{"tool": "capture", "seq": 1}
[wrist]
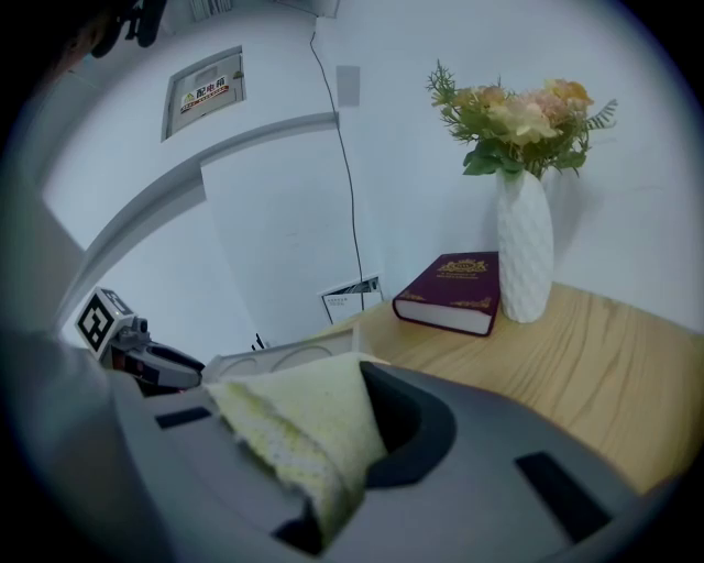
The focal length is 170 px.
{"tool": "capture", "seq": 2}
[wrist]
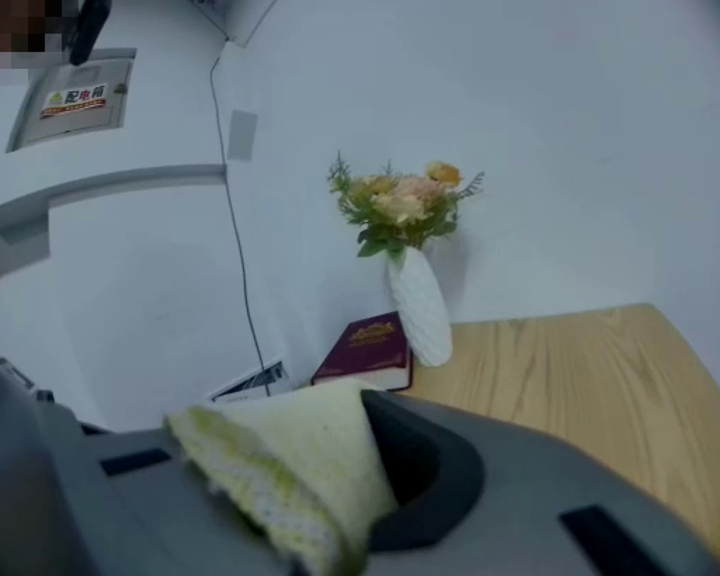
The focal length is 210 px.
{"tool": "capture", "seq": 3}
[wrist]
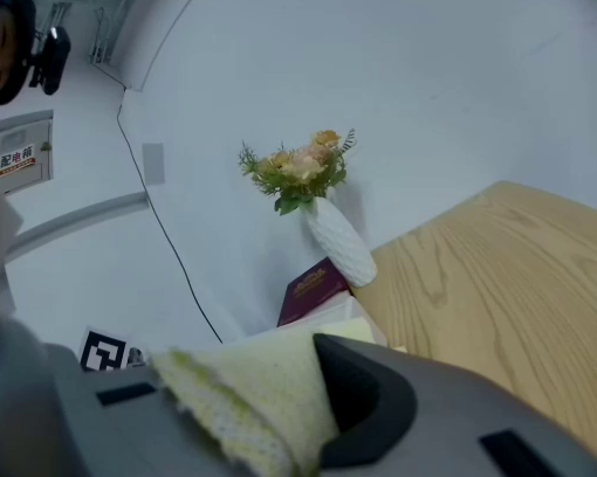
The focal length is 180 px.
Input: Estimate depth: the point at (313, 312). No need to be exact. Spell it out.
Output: Twenty-nine centimetres.
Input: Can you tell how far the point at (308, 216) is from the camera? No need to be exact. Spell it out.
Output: Thirty-one centimetres.
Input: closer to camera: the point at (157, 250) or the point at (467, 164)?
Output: The point at (467, 164).
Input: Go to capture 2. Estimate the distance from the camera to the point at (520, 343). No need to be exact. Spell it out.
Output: Twenty-eight centimetres.
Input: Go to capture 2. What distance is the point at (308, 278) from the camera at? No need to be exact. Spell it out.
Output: Sixty-nine centimetres.
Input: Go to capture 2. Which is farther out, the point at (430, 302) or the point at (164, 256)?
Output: The point at (164, 256).
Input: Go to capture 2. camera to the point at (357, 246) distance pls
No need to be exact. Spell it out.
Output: Fifty-three centimetres.
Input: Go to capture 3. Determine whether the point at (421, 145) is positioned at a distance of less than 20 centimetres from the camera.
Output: No.
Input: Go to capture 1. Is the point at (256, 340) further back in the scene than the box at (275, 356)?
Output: Yes.
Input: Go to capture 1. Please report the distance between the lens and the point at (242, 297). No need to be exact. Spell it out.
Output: Sixty-six centimetres.
